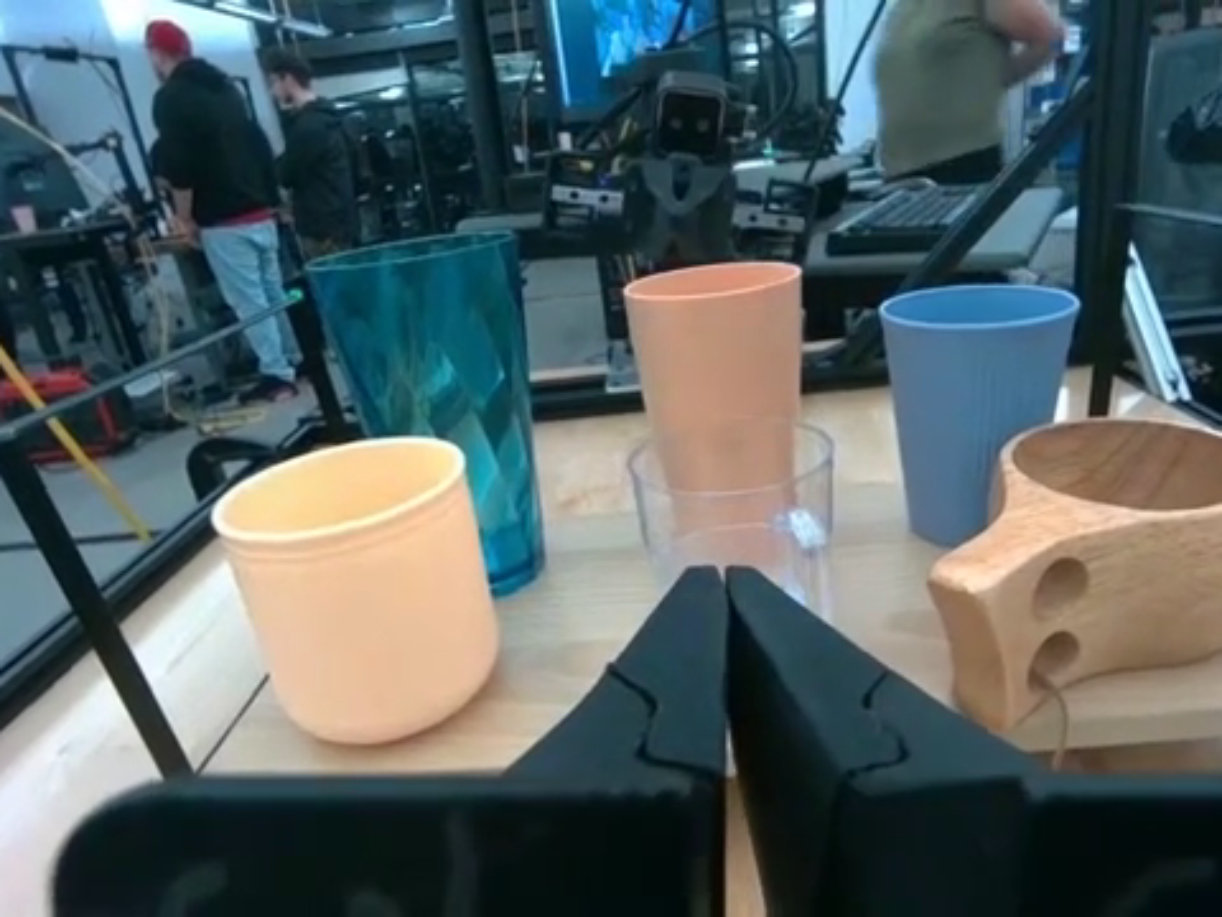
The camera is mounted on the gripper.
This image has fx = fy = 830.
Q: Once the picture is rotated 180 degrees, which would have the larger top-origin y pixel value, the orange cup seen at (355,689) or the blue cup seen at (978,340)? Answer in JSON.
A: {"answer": "the blue cup"}
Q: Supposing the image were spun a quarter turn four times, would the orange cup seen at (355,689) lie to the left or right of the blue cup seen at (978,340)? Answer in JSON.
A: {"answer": "left"}
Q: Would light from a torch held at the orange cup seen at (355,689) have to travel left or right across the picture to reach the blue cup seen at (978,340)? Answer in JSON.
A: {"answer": "right"}
